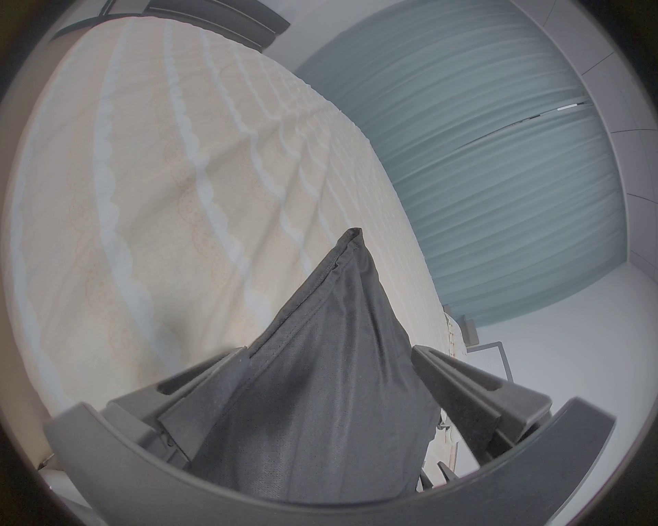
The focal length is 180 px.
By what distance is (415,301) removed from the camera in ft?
1.784

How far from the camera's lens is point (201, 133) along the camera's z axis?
125mm

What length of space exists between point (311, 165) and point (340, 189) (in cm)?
8.5

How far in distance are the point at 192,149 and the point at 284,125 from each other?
7.37 inches

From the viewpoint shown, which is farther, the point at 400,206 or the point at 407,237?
the point at 400,206

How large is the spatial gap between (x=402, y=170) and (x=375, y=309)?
145.2 cm

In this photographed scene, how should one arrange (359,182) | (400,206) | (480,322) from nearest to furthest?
(359,182), (400,206), (480,322)

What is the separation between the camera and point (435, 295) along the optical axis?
1.056 meters

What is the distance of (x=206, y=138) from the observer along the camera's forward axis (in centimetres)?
12.9

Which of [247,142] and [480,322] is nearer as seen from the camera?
[247,142]

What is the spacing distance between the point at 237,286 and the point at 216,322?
0.101 ft

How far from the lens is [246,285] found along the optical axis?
13.1cm

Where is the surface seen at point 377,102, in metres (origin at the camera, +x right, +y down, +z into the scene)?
(0.417, -1.374, 1.167)

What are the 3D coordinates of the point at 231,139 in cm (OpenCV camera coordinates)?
(-10.3, -13.1, 15.2)

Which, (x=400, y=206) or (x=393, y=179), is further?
(x=393, y=179)

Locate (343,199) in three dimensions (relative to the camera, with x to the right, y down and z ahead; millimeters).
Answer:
(28, -122, 330)

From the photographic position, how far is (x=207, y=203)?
0.398 ft

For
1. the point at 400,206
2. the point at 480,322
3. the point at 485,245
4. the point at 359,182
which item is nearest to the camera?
the point at 359,182

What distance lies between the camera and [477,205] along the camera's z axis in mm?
1132

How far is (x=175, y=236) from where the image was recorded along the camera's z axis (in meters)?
0.097

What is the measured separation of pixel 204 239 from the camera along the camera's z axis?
0.114 m

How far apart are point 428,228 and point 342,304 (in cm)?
150.4

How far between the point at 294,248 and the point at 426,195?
150.8cm
